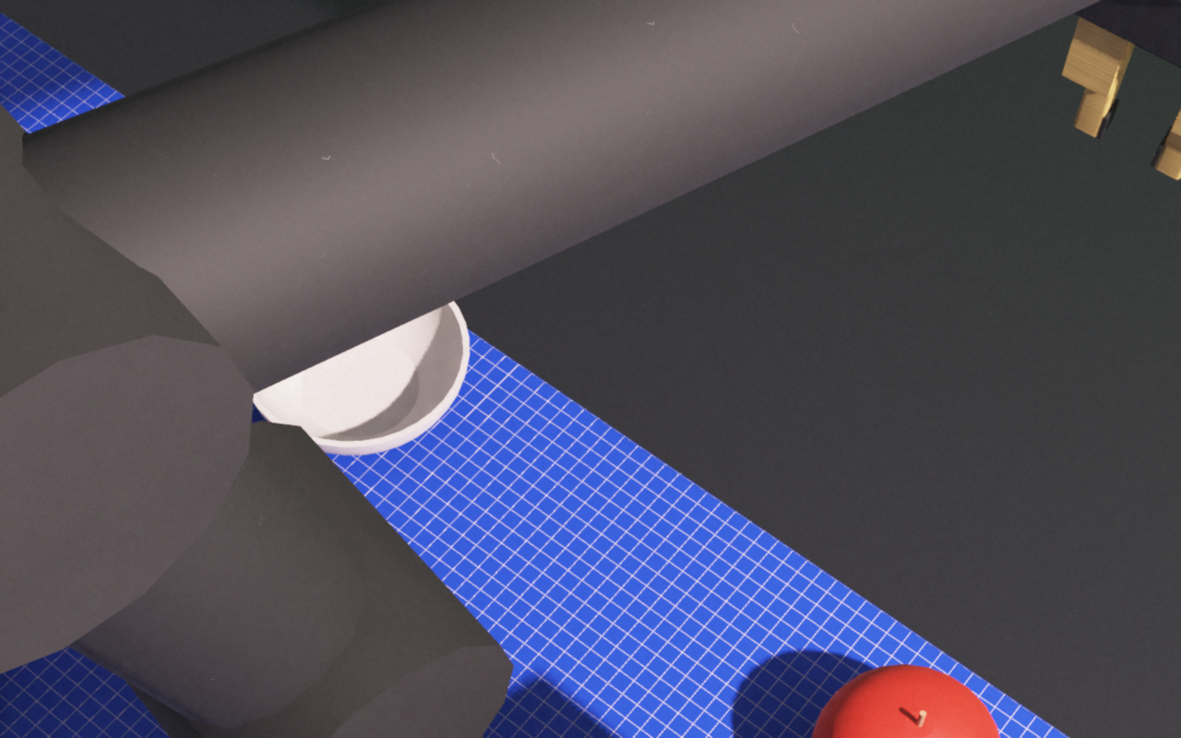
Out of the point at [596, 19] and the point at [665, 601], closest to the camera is the point at [596, 19].
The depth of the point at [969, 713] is 831 millimeters.
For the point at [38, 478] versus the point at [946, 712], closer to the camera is the point at [38, 478].
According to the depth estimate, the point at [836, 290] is 1800 millimeters from the camera.
